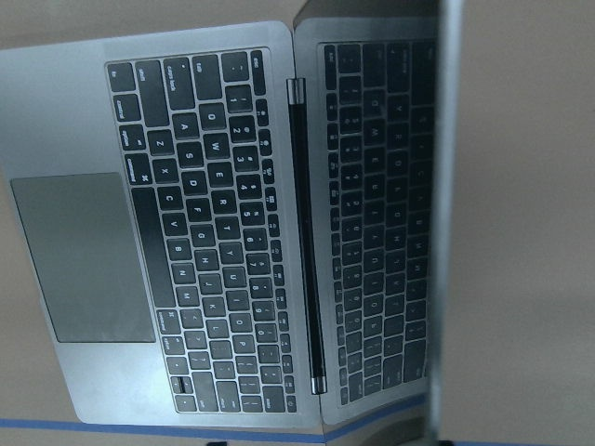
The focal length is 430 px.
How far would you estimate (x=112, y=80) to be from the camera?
0.906 ft

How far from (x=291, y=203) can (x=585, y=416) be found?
287 millimetres

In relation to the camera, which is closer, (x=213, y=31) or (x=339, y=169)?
(x=213, y=31)

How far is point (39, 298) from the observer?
0.340 meters

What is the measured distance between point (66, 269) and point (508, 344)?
0.339m

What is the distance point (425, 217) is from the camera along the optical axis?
29.7 cm

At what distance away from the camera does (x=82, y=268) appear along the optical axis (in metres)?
0.326

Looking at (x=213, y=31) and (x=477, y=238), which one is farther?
(x=477, y=238)

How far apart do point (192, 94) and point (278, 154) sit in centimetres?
6.6

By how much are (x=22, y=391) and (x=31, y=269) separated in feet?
0.412

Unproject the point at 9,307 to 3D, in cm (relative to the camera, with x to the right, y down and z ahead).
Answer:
(-23.2, 6.7, 34.7)

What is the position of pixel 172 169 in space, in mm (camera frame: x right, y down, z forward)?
(-84, -37, 291)

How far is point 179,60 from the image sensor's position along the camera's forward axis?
269 millimetres

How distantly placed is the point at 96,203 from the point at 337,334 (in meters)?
0.201

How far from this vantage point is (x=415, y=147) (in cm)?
28.1

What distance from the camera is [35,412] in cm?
38.3

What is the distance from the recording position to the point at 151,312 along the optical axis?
1.094 ft

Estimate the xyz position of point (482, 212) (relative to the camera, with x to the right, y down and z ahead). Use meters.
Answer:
(0.125, -0.008, 0.292)

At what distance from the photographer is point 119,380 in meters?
0.360

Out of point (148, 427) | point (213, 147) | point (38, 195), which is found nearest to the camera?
point (213, 147)

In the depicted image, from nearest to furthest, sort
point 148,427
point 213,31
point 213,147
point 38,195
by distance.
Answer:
point 213,31, point 213,147, point 38,195, point 148,427

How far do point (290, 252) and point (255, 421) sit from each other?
15.8 centimetres

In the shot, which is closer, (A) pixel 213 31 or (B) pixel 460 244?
(A) pixel 213 31
